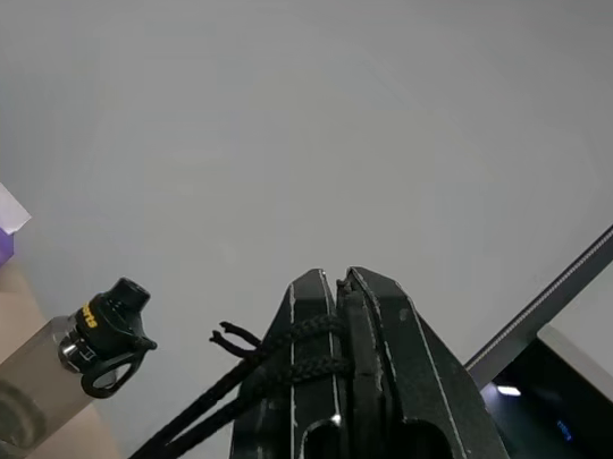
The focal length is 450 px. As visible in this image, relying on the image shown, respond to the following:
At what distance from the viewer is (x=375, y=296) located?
0.083 metres

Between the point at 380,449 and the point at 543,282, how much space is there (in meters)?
0.739

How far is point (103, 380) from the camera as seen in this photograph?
1.208ft

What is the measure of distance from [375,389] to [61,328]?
0.363 m

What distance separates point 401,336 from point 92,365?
13.66 inches

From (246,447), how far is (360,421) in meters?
0.016

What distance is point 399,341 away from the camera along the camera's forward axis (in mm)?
69

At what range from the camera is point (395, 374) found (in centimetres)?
6.3

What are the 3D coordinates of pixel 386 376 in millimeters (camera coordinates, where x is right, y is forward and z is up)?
(11, 65, -21)

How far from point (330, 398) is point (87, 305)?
1.157ft

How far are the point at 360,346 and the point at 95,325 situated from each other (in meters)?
0.332

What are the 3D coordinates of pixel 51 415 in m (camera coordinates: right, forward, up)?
(-0.215, 0.361, -0.158)

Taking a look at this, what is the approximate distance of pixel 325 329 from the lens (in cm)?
7.1

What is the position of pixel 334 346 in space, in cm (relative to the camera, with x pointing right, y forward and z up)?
(0.4, 6.8, -1.8)

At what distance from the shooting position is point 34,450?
1.335 feet

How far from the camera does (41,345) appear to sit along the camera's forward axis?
35.1 cm

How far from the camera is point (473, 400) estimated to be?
0.062 m

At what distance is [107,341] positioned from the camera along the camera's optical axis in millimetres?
345
